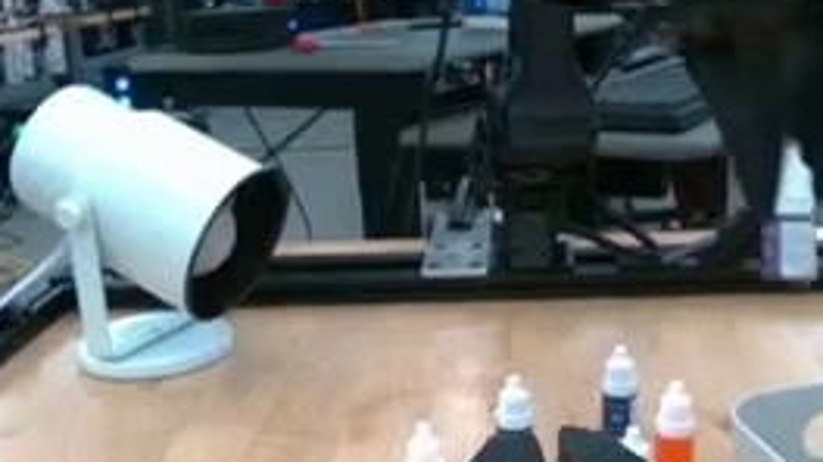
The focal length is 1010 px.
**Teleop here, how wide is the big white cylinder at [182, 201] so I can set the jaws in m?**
about 0.094 m

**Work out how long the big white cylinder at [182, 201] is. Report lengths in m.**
about 0.168 m

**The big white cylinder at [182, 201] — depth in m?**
about 0.583 m

